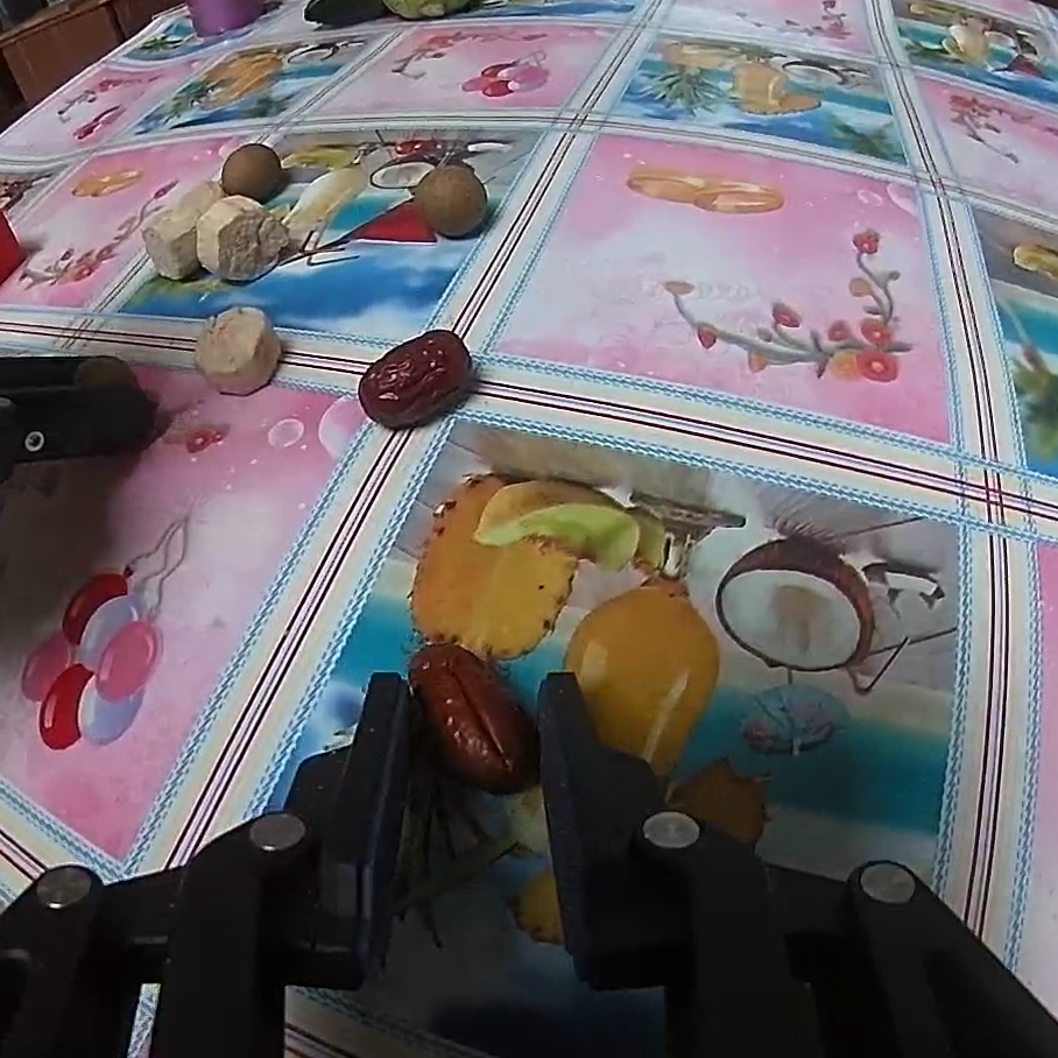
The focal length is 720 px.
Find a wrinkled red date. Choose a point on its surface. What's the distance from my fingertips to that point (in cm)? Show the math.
Where the fingertips would meet: at (479, 705), depth ≈ 12.9 cm
Wrinkled red date: at (475, 734), depth ≈ 11.6 cm
Forward = object depth - fingertip depth = 11.6 - 12.9 = -1.3 cm
Right of the fingertips ≈ -0.1 cm
Down from the fingertips ≈ 0.1 cm
Straight-line distance = sqrt(forward^2 + right^2 + down^2) = sqrt((-1.3)^2 + (-0.1)^2 + 0.1^2) = 1.3 cm
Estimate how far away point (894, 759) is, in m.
0.110
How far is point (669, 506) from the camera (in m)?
0.150
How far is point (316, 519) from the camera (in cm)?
16.2
